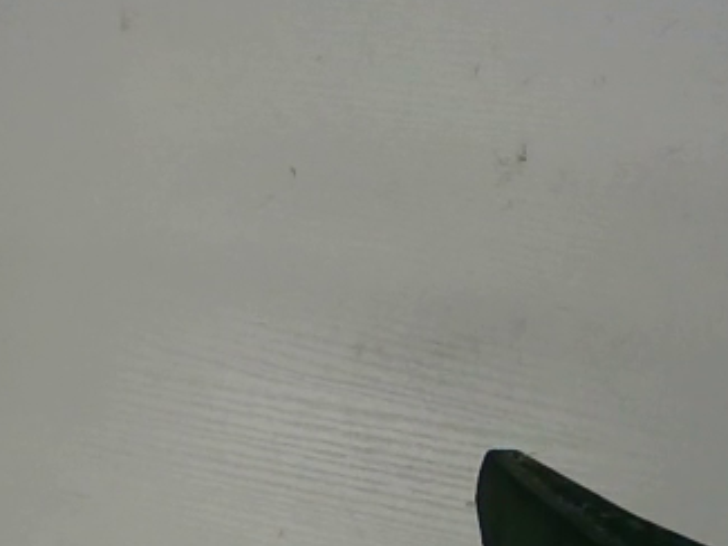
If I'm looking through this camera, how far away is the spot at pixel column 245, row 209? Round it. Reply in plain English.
In camera coordinates, the spot at pixel column 245, row 209 has a depth of 38 centimetres.

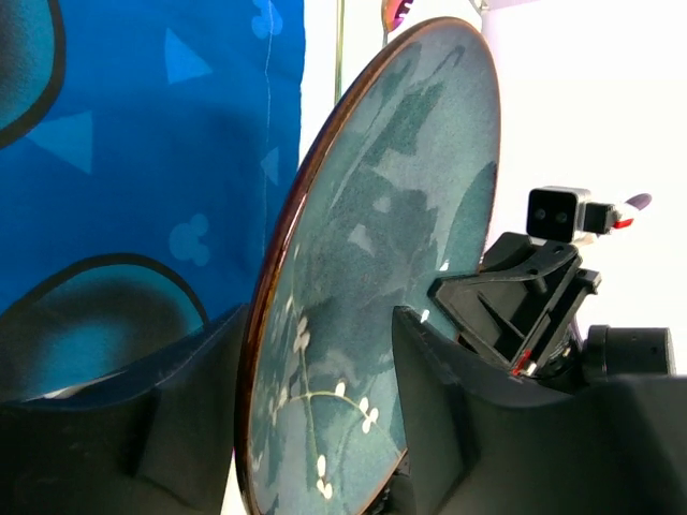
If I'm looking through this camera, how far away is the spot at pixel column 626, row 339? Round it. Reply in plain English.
In camera coordinates, the spot at pixel column 626, row 339 has a depth of 31 centimetres.

